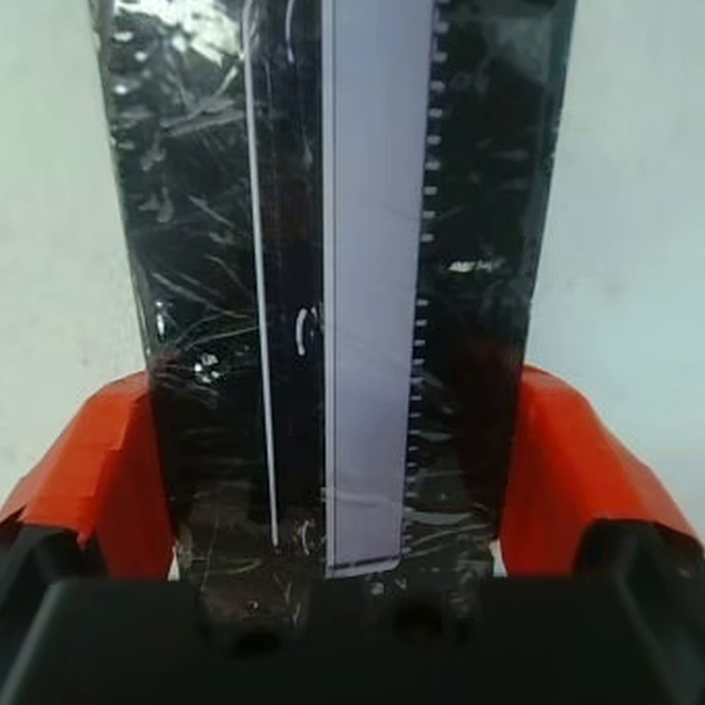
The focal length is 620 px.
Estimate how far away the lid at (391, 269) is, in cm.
9.3
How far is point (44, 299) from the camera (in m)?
0.144
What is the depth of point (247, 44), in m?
0.079
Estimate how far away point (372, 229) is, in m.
0.090
